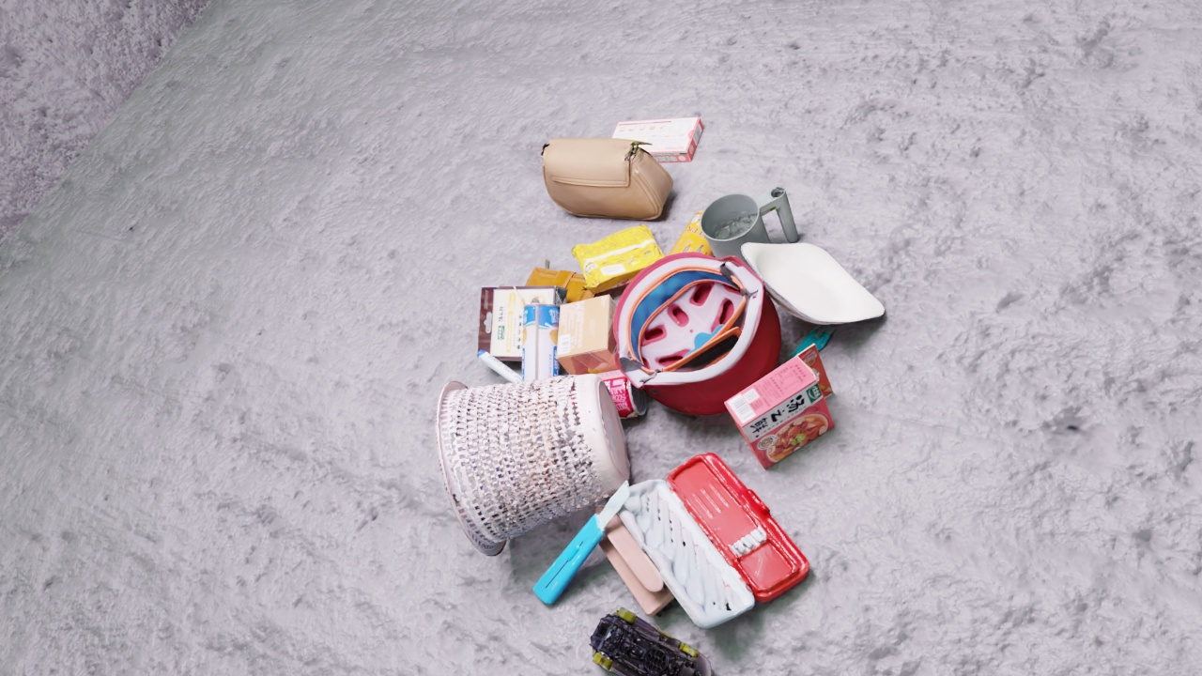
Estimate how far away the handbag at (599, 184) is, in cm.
135.6
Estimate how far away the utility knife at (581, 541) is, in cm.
103.7
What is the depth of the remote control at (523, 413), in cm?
124.3
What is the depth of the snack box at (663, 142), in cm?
144.6
